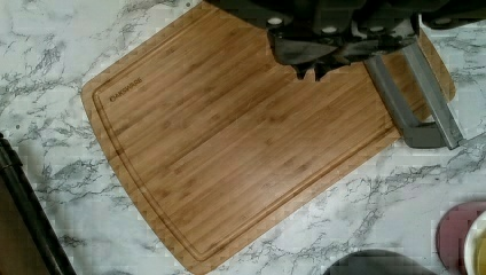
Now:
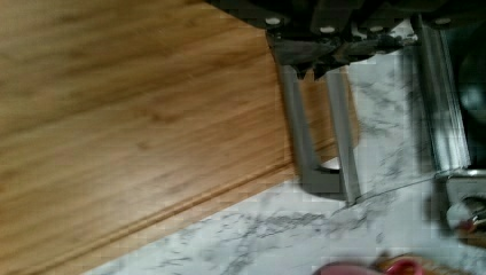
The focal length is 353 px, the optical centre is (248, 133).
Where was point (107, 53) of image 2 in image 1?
[227, 83]
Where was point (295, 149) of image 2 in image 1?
[392, 115]
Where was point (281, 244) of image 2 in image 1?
[405, 197]
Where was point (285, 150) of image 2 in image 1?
[386, 117]
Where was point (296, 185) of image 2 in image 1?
[404, 145]
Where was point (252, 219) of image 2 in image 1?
[372, 181]
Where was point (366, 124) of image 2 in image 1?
[460, 74]
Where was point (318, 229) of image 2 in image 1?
[437, 178]
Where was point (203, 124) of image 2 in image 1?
[309, 114]
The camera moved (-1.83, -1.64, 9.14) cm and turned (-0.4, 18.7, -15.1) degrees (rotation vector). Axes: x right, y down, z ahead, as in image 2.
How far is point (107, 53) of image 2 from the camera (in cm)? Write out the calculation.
Same point in image 1: (227, 83)
Lens distortion: small
Without the rotation = (227, 83) rotated by (0.4, -18.7, 15.1) degrees = (122, 57)
Parallax in x = 122 - 107 = 15 px
Pixels from centre = 122 - 248 = -126 px
Depth = (focal length * move right - pixels from centre * move ahead) / parallax = (353 * (-1.83) - (-126) * 9.14) / 15 = (-645.99 - (-1151.64)) / 15 = 505.65 / 15 = 33.7 cm
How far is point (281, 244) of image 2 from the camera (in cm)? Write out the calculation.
Same point in image 1: (405, 197)
Lens distortion: small
Without the rotation = (405, 197) rotated by (0.4, -18.7, 15.1) degrees = (262, 211)
Parallax in y = 211 - 244 = -33 px
Pixels from centre = 211 - 133 = 78 px
Depth = (focal length * move down - pixels from centre * move ahead) / parallax = (353 * (-1.64) - 78 * 9.14) / (-33) = (-578.92 - 712.92) / (-33) = -1291.84 / (-33) = 39.1 cm
